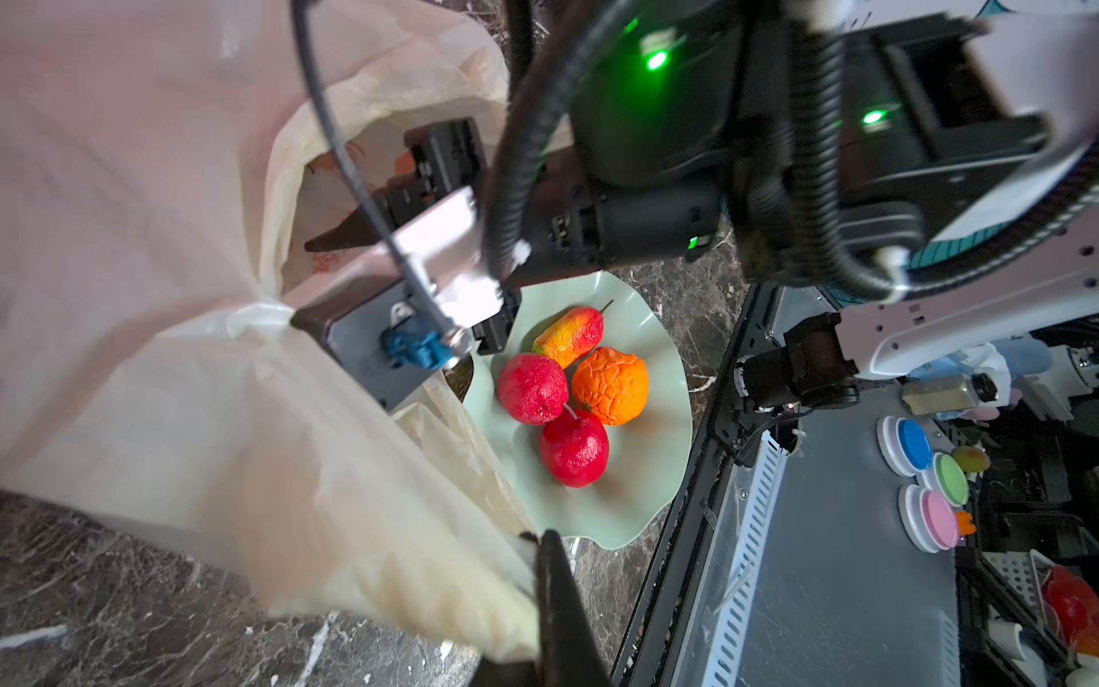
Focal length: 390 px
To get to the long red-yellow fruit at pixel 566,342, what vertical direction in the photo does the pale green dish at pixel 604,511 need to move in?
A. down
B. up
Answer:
B
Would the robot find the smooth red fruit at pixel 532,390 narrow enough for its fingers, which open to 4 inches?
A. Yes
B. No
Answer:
A
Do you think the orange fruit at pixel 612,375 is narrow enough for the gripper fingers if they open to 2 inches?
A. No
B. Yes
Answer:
A
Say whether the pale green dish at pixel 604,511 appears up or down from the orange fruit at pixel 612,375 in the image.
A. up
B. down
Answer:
B
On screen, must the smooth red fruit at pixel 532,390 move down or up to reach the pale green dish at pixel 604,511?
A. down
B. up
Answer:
A
